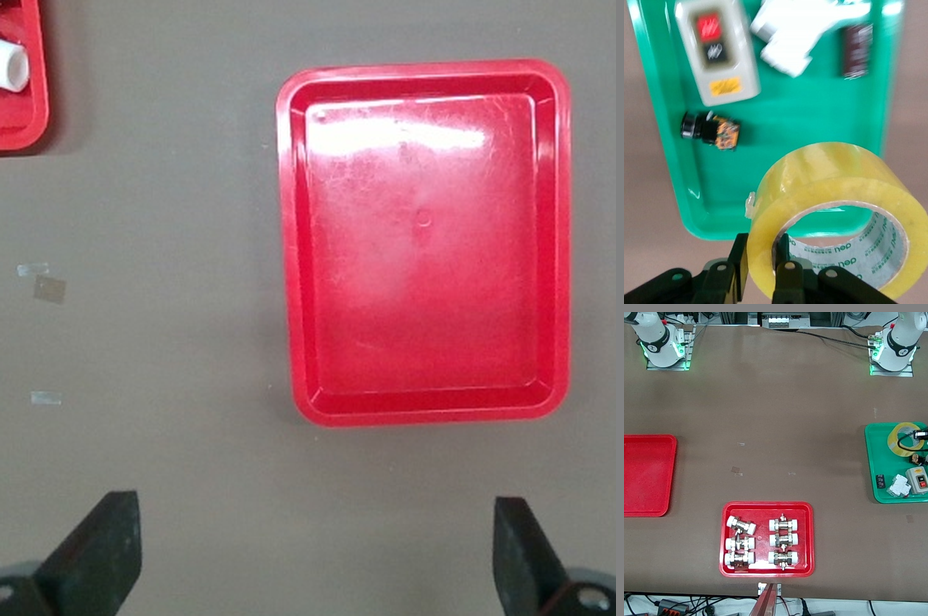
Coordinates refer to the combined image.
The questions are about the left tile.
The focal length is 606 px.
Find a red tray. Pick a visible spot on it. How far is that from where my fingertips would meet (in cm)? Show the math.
Where the fingertips would meet: pixel (323, 508), depth ≈ 16.4 cm
Red tray: pixel (423, 244), depth ≈ 58.6 cm
Forward = object depth − fingertip depth = 58.6 − 16.4 = 42.2 cm
Right of the fingertips ≈ 7.0 cm
Down from the fingertips ≈ -10.4 cm
Distance = √(forward² + right² + down²) = √(42.2² + 7.0² + (-10.4)²) = 44.0 cm
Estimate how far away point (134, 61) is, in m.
0.565
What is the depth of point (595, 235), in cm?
58.4
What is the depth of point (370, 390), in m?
0.607
